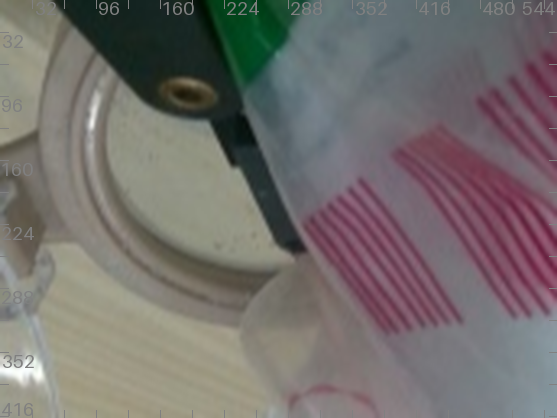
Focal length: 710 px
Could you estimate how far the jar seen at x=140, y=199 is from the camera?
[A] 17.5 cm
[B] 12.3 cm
[B] 12.3 cm
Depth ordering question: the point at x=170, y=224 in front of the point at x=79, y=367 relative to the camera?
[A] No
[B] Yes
[B] Yes
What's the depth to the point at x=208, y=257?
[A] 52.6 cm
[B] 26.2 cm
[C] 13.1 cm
[C] 13.1 cm
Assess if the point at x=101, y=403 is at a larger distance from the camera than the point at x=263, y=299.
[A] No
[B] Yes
[B] Yes
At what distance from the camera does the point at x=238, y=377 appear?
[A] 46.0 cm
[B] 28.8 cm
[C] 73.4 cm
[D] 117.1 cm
[B] 28.8 cm
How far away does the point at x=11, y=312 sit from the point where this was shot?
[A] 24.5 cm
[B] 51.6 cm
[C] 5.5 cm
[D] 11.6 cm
[D] 11.6 cm
